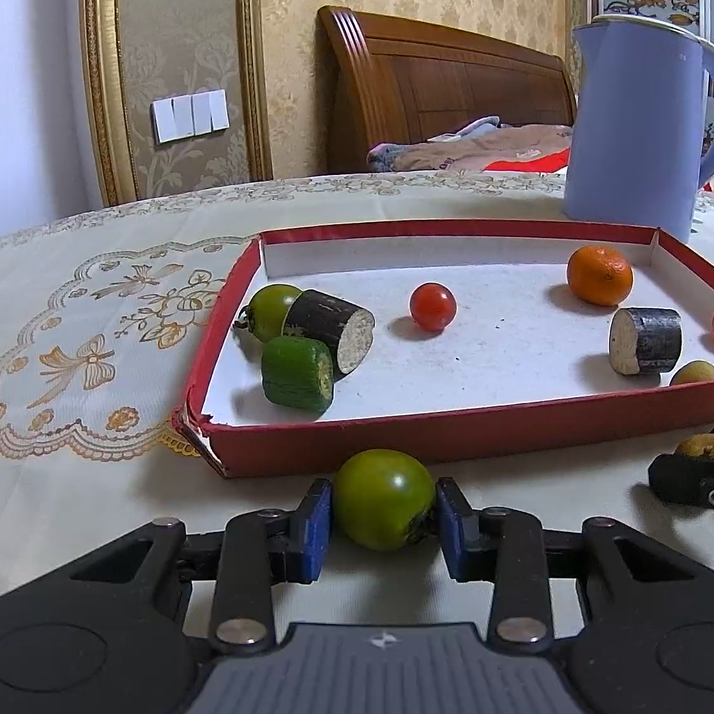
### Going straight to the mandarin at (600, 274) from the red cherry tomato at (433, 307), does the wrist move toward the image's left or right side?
Right

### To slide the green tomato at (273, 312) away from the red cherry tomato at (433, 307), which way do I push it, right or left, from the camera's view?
Left

